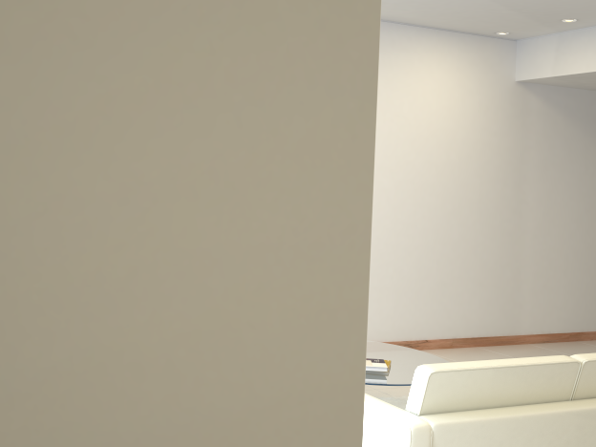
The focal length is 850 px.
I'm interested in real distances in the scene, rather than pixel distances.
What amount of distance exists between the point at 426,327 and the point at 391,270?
2.37ft

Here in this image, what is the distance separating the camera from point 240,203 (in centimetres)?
101

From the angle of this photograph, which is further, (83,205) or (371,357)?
(371,357)

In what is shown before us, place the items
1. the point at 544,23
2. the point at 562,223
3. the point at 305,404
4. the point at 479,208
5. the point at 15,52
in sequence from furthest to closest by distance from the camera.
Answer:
1. the point at 562,223
2. the point at 479,208
3. the point at 544,23
4. the point at 305,404
5. the point at 15,52

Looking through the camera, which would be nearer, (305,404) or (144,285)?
(144,285)

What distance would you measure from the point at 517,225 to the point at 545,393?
5.75 m

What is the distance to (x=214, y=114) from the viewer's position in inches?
38.6

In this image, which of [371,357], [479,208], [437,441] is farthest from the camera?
[479,208]

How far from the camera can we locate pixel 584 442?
11.7 feet

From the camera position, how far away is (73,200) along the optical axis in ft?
2.97

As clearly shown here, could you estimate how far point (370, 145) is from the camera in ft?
3.58

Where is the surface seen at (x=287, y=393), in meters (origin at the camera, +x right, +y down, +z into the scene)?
(-0.01, 0.21, 1.05)

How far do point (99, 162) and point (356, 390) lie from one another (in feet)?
1.46

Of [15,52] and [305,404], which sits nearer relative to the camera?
[15,52]

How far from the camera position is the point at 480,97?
875cm

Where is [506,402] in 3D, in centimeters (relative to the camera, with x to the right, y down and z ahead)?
(81, 70, 343)

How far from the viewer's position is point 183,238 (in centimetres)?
97

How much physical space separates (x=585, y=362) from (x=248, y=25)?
117 inches

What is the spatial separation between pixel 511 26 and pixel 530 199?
194 cm

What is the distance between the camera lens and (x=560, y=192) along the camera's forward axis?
9.37 m

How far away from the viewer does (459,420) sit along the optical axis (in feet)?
10.5

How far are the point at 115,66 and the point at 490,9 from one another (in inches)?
277

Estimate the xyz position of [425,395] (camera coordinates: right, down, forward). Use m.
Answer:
(0.47, 0.63, 3.21)
